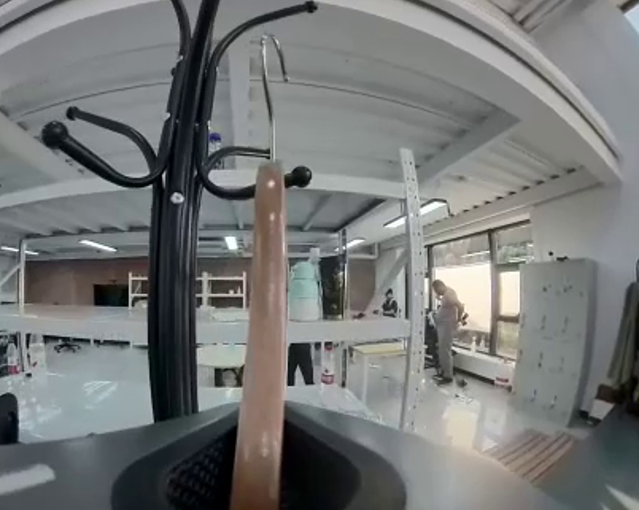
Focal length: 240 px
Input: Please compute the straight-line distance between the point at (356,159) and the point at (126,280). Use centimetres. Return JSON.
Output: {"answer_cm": 467.0}
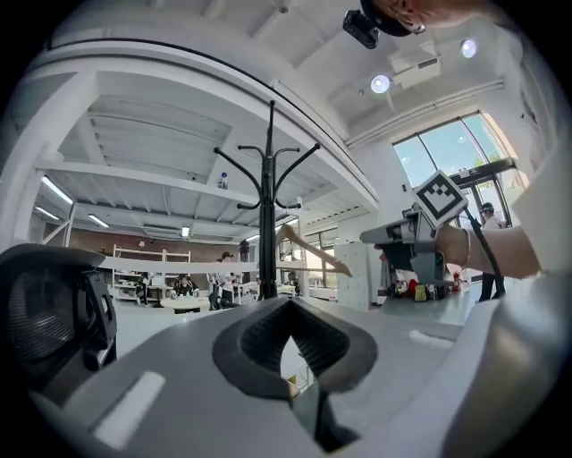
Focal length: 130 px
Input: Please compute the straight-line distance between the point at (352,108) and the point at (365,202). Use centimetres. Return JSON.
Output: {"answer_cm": 330.0}
